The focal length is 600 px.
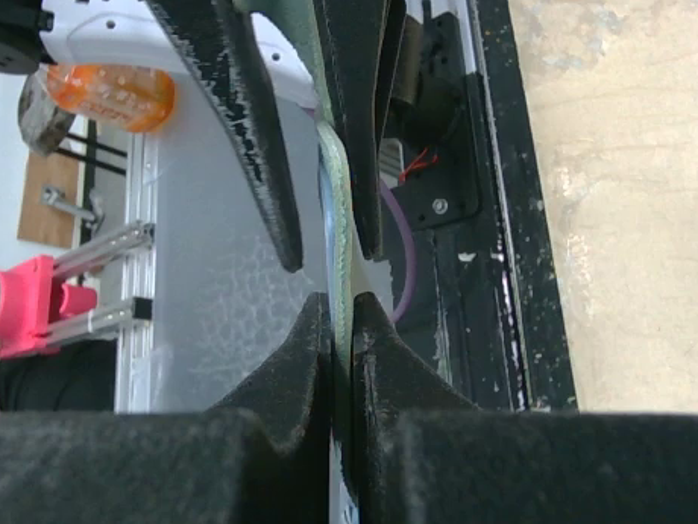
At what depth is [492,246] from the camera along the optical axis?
1.594 ft

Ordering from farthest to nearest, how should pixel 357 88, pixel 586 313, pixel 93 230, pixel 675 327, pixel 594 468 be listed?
pixel 93 230 → pixel 586 313 → pixel 675 327 → pixel 357 88 → pixel 594 468

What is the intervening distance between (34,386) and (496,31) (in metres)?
0.91

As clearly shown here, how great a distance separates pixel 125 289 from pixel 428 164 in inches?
20.32

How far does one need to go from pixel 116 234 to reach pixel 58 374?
32.1 cm

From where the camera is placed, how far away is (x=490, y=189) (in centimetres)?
49.5

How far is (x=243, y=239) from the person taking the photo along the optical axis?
695 mm

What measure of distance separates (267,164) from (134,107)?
743 mm

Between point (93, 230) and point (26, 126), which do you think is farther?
point (93, 230)

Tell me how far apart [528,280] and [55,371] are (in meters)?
0.86

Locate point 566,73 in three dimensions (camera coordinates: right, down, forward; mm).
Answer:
(174, -151, 469)

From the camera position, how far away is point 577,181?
450mm

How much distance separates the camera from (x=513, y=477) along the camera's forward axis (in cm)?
3.3

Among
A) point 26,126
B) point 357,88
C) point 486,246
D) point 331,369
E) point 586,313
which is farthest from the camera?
point 26,126

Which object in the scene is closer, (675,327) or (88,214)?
(675,327)

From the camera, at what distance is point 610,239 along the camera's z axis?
427 mm

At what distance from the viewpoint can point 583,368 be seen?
42.7 cm

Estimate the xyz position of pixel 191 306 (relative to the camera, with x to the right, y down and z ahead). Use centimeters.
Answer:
(-19.5, 5.4, 74.2)

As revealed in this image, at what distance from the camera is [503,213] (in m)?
0.49

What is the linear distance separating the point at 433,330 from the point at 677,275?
0.19m

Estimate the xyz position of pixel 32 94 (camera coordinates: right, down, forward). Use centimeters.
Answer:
(-90.8, -47.9, 167.6)

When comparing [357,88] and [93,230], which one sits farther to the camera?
[93,230]

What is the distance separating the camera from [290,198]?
5.78 inches
